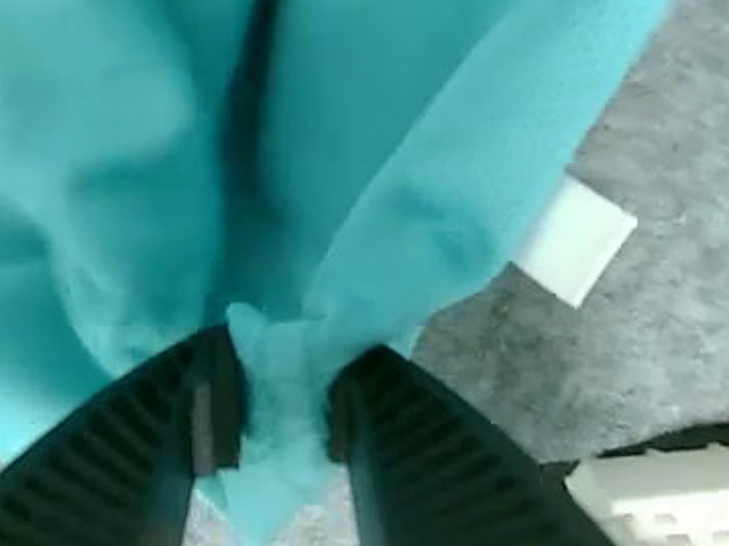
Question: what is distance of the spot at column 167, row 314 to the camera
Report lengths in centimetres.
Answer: I'd estimate 15 cm.

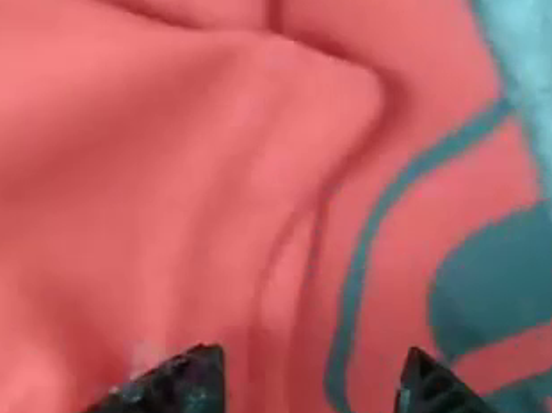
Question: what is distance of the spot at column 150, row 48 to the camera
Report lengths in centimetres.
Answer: I'd estimate 12 cm.

